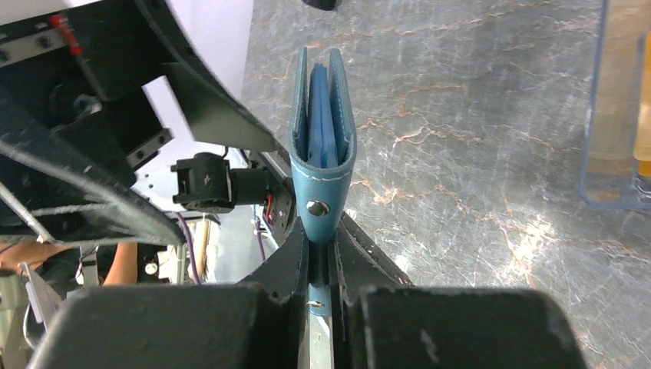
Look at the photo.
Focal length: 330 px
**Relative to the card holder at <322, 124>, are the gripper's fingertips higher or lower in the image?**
lower

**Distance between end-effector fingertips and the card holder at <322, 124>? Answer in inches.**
2.3in

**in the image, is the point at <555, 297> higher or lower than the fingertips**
lower

